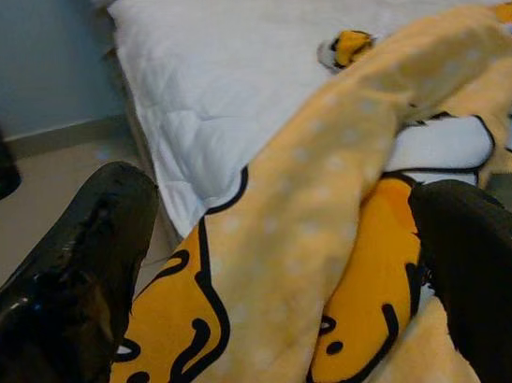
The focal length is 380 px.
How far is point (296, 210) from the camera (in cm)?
24.4
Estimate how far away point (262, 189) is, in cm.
24.5
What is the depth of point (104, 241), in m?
0.069
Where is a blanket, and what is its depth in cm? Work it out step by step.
Position in the image: (230, 312)
Opposite edges: (256, 158), (416, 293)
Apparent span = sqrt((416 - 256)^2 + (293 - 158)^2) = 209 px
True span ≈ 12.6 cm
Depth = focal length * true span / apparent span = 380 * 12.6 / 209 = 22.9 cm
